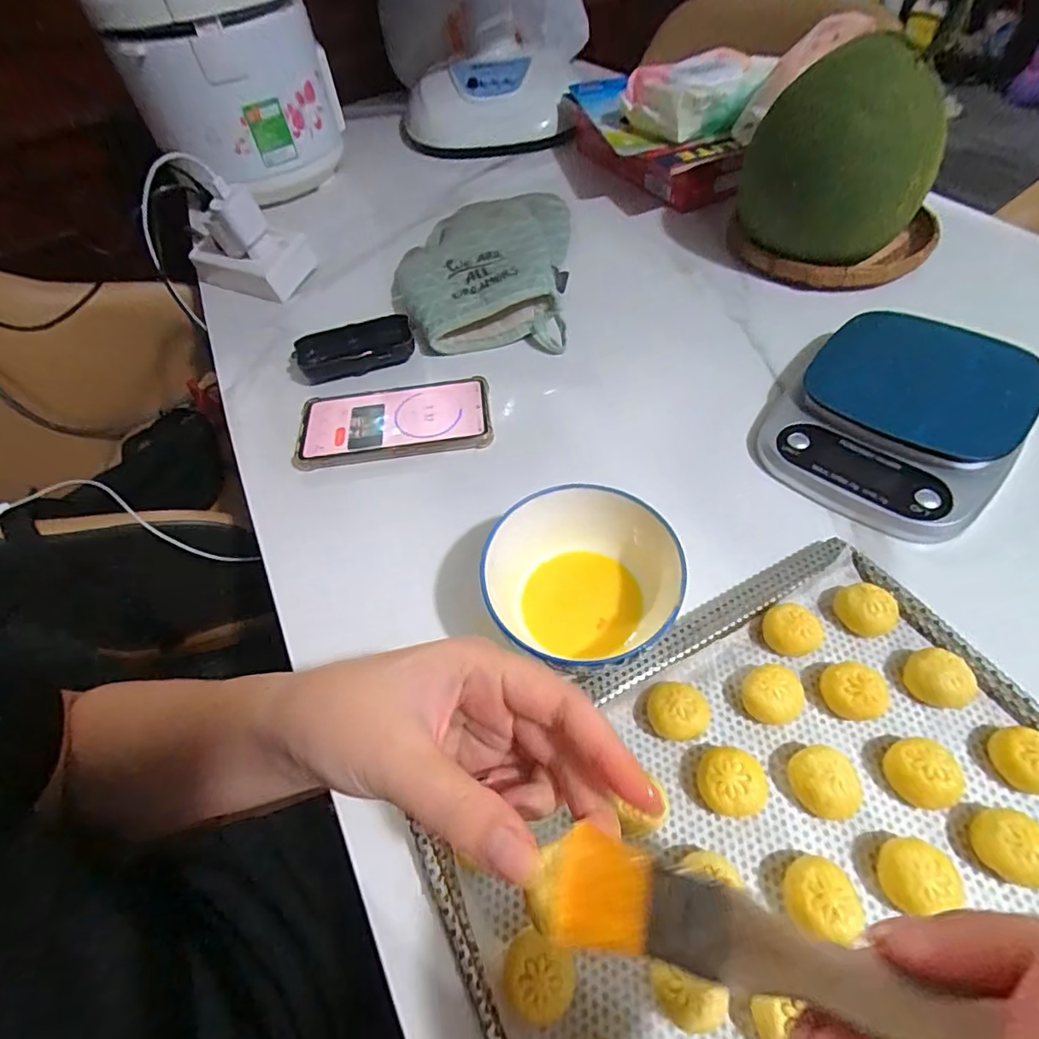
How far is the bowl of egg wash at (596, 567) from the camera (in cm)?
32.1
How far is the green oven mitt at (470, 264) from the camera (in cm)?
56.3
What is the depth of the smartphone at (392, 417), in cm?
45.4
